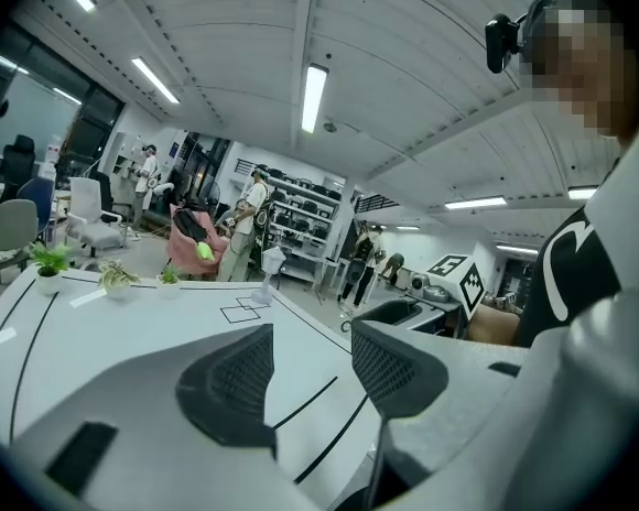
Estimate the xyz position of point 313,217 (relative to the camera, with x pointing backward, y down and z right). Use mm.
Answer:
(-3461, -806, -126)

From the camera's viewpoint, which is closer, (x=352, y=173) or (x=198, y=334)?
(x=198, y=334)

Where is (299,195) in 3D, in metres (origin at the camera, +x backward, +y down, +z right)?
(-3.502, -1.325, -0.444)

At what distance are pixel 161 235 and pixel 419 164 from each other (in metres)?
5.26

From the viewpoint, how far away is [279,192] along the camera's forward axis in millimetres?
3336

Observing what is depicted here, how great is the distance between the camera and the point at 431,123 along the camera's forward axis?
5.125ft

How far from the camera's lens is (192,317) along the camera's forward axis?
12.68 inches

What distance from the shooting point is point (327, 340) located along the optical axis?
463 mm

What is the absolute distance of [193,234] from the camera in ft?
5.27

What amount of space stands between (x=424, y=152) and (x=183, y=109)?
5.02 m

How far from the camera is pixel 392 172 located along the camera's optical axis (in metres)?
3.18

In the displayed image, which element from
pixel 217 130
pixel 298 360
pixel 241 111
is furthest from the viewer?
pixel 217 130

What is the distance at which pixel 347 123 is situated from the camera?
217.0 cm

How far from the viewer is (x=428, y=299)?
222mm

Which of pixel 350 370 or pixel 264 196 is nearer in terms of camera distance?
pixel 350 370

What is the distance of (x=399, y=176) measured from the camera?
3.28 metres

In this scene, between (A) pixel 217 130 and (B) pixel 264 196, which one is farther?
(A) pixel 217 130

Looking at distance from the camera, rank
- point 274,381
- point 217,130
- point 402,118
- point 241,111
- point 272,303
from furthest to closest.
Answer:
1. point 217,130
2. point 241,111
3. point 402,118
4. point 272,303
5. point 274,381

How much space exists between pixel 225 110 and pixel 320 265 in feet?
12.79

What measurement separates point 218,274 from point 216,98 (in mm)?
3212

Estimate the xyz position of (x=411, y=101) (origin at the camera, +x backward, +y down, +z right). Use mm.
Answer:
(-1365, -1778, 1118)

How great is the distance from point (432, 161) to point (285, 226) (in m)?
3.01

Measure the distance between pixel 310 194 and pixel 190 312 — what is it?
3359 millimetres
